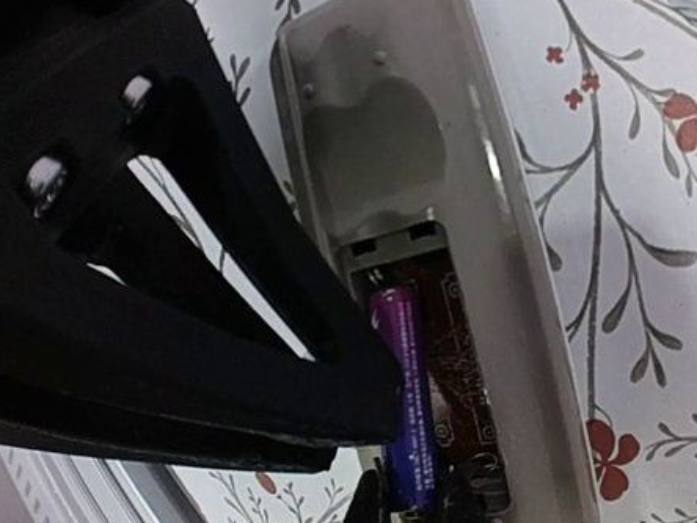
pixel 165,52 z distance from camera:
7.1 cm.
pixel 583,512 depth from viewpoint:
8.4 cm.
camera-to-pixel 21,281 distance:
4.8 cm.
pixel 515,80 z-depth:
10.5 cm.
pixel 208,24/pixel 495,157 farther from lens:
Pixel 208,24.
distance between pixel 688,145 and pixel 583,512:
7.3 cm.
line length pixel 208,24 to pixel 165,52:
9.3 cm.
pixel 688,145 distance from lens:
8.7 cm.
